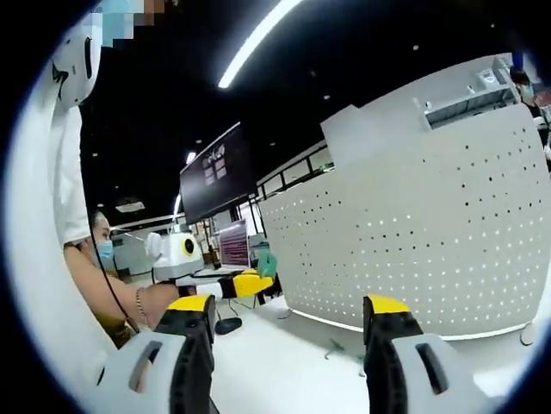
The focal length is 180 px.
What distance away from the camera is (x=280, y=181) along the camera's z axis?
494.4 cm

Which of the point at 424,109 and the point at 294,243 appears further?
the point at 424,109

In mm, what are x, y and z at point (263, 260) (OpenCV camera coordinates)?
(-29, 61, 226)

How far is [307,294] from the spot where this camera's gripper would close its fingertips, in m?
0.382

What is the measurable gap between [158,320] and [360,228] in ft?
1.218

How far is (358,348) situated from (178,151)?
3598mm

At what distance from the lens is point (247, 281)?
20.7 cm

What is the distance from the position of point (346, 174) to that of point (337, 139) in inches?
115.59

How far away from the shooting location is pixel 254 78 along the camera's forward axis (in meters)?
1.877

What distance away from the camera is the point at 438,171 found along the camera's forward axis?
0.193 m

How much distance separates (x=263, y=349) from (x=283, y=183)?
4372 mm

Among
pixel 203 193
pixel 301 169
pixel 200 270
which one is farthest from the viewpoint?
pixel 301 169

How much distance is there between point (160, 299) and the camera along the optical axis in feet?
0.608

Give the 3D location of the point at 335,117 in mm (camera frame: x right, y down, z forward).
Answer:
(872, -1662, 2833)

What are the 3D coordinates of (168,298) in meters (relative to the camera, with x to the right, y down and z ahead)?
(-0.160, 0.118, 0.190)

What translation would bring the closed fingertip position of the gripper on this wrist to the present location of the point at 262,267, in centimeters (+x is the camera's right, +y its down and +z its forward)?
(-4.1, 1.5, 9.4)

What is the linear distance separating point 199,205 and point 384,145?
8.581 feet

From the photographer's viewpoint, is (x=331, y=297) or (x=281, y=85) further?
(x=281, y=85)

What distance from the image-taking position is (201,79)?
1.574m

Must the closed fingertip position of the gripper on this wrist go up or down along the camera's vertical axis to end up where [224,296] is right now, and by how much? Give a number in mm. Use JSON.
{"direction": "down", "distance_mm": 49}

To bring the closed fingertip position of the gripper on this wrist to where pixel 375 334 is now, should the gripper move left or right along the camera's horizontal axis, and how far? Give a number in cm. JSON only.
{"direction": "right", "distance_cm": 2.7}

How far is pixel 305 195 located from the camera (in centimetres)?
41.5

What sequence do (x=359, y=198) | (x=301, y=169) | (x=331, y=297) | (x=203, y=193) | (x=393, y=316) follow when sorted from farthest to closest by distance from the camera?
(x=301, y=169) > (x=203, y=193) > (x=331, y=297) > (x=359, y=198) > (x=393, y=316)

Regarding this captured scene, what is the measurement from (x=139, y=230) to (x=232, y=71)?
553.4 centimetres

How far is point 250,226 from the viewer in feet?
17.269

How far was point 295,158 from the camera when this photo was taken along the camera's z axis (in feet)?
14.388
